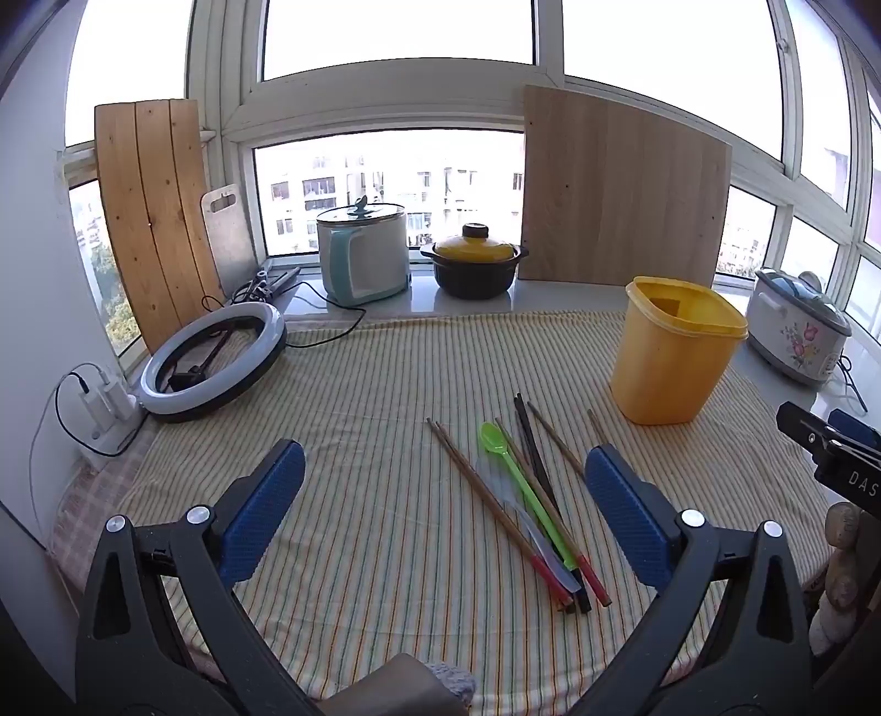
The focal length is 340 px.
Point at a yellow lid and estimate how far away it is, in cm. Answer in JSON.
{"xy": [475, 247], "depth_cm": 57.0}
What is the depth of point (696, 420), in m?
0.334
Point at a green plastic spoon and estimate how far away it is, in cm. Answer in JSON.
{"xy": [494, 441], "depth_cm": 32.2}
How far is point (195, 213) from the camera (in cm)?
48.6
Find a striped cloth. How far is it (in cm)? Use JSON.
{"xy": [386, 558], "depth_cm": 22.6}
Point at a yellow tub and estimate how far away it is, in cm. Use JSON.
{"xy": [683, 331], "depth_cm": 25.3}
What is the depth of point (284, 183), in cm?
67.2
